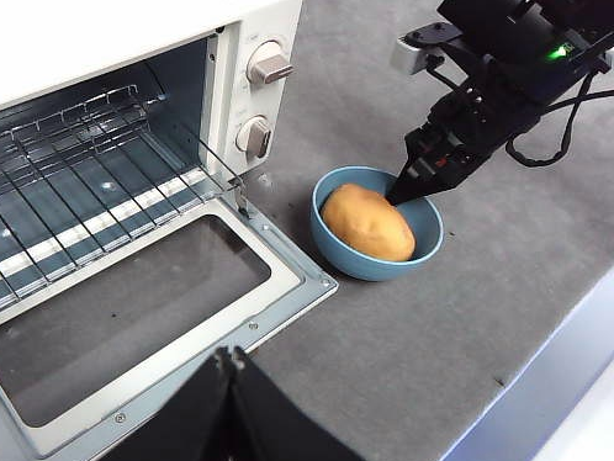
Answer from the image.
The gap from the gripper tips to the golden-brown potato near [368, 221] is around 0.419 m.
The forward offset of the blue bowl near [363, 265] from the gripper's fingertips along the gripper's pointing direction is 0.349 m.
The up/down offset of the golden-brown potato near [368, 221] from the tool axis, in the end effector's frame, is 0.084 m down.
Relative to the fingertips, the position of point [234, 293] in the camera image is higher.
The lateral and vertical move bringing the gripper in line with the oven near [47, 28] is 0.119 m left and 0.079 m up.
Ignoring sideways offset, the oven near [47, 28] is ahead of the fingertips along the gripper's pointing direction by 0.288 m.
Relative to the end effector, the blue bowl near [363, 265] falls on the right.
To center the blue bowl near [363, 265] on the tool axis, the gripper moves 0.116 m right and 0.111 m down.
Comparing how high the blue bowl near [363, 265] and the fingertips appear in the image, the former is higher.
